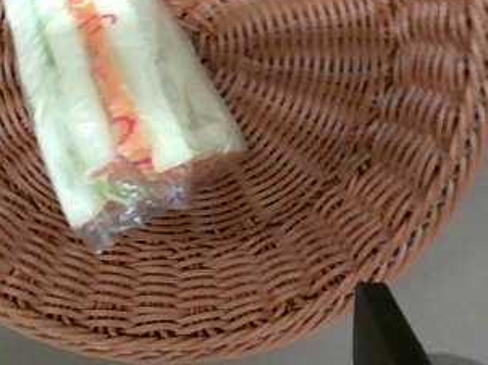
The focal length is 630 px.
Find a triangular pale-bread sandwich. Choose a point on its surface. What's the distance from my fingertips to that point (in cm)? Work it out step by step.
Where the fingertips would meet: pixel (174, 291), depth ≈ 16.3 cm
Triangular pale-bread sandwich: pixel (107, 79), depth ≈ 20.7 cm
Forward = object depth - fingertip depth = 20.7 - 16.3 = 4.4 cm
Right of the fingertips ≈ -2.5 cm
Down from the fingertips ≈ -5.6 cm
Distance = √(forward² + right² + down²) = √(4.4² + (-2.5)² + (-5.6)²) = 7.5 cm
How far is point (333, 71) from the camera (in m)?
0.303
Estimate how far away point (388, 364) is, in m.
0.115
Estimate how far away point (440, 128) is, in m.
0.275
